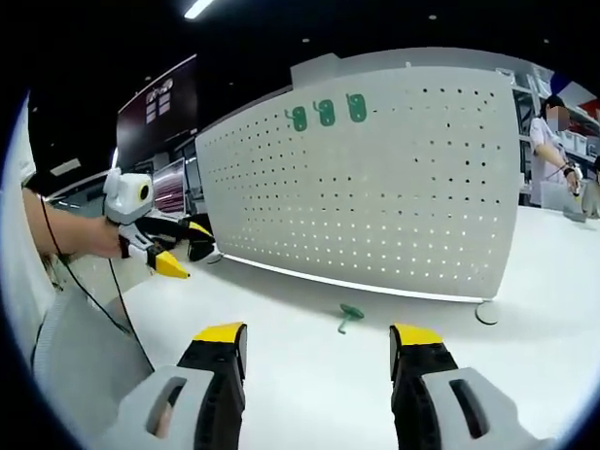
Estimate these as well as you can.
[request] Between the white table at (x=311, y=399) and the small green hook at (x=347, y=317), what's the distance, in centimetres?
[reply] ~15.2 cm
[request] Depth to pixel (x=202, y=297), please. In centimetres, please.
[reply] ~40.7 cm
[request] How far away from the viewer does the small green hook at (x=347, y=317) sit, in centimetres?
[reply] ~29.9 cm
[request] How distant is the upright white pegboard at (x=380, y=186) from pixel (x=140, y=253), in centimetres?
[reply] ~35.1 cm
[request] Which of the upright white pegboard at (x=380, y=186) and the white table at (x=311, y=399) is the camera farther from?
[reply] The upright white pegboard
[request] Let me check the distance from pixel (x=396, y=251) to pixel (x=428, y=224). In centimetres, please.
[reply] ~7.0 cm
